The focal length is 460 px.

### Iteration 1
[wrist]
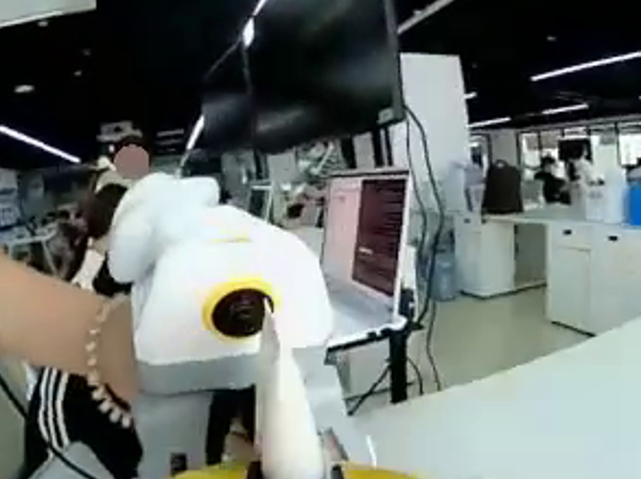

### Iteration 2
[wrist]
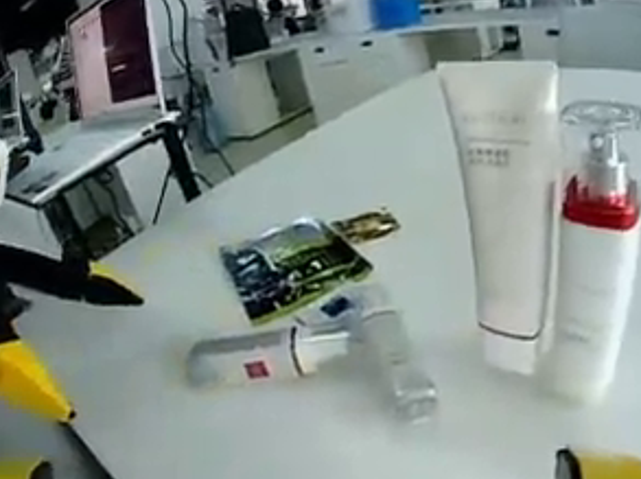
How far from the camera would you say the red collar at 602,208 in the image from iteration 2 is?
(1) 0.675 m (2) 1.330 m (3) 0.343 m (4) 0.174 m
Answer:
4
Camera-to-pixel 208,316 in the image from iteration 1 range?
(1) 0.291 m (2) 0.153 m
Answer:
2
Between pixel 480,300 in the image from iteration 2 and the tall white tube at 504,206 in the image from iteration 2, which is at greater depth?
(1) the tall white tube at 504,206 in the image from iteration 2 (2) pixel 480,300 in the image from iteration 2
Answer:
2
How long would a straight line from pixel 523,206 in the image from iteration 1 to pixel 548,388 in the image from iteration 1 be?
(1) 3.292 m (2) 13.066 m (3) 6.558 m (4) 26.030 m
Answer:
1
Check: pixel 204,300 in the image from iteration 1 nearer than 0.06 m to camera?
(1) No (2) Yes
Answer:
1
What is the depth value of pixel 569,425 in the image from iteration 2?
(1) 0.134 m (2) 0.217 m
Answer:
2
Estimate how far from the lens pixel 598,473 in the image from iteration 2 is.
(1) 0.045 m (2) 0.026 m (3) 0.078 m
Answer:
3
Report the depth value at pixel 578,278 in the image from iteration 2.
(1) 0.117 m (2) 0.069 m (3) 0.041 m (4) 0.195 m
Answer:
4
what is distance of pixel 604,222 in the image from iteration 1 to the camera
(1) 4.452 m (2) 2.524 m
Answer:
2
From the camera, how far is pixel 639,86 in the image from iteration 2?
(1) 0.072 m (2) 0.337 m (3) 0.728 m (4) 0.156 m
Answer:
3
